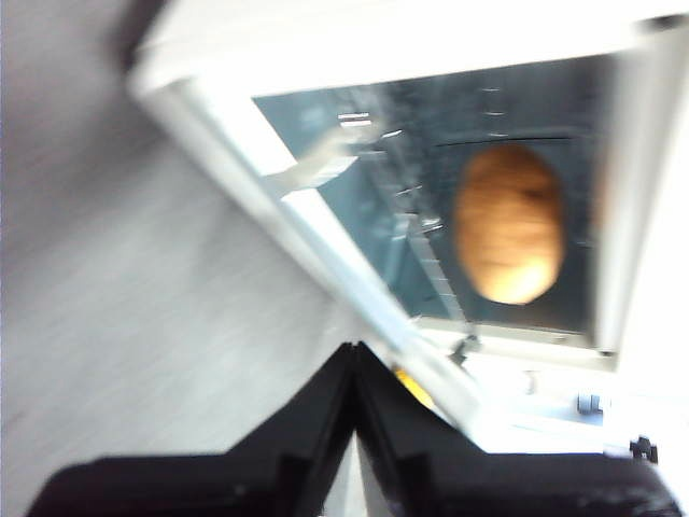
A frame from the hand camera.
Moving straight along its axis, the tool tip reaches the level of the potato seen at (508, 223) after 0.141 m.
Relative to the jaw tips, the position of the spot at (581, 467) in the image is lower.
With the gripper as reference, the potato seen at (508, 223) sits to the right.
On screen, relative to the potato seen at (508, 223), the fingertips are lower.
